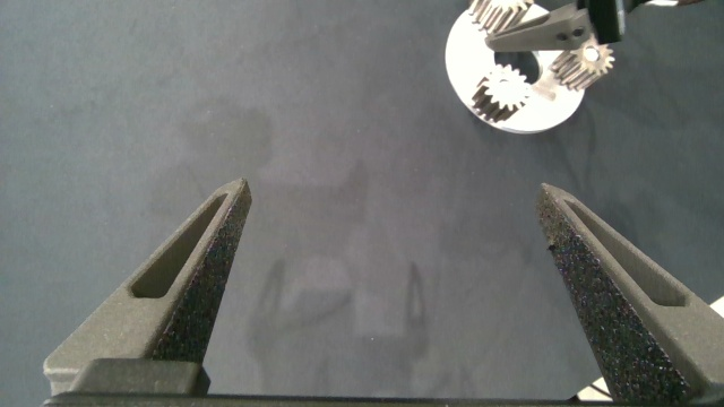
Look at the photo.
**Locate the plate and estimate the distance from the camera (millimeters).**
column 537, row 117, 291 mm

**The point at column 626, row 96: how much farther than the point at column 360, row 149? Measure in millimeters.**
The point at column 626, row 96 sits deeper in the scene than the point at column 360, row 149, by 53 mm.

